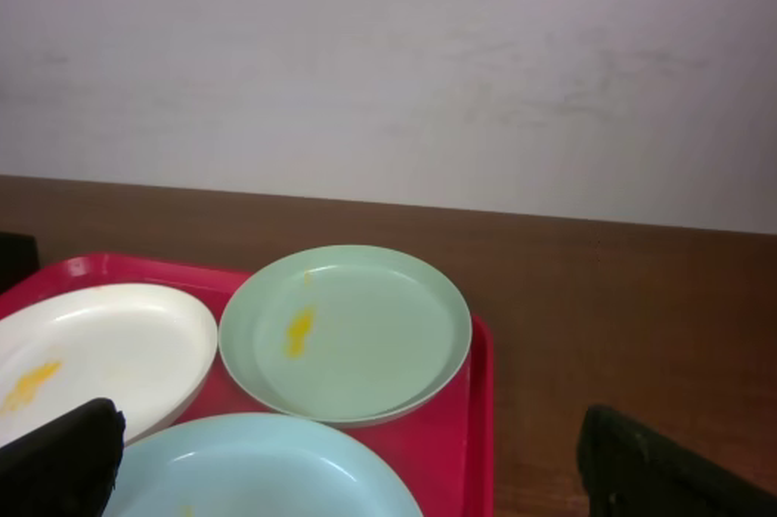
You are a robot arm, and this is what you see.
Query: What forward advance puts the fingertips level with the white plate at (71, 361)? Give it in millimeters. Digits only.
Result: 216
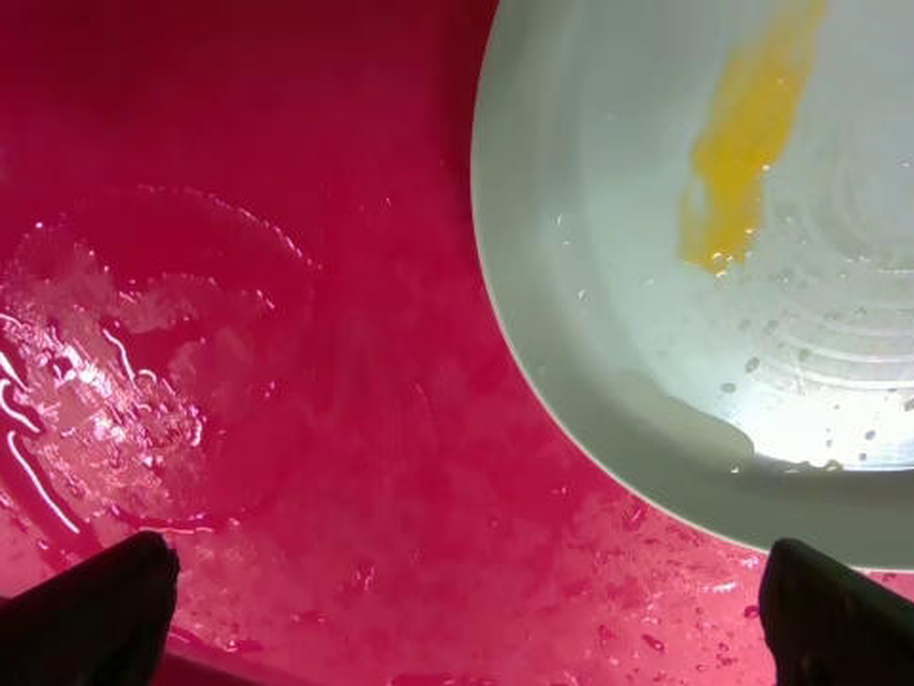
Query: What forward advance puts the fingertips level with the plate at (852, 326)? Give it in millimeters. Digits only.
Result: 65
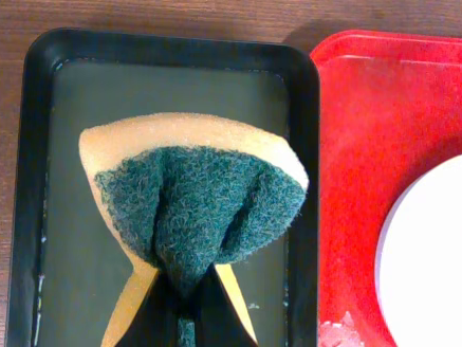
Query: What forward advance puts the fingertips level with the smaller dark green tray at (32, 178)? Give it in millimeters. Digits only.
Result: 120
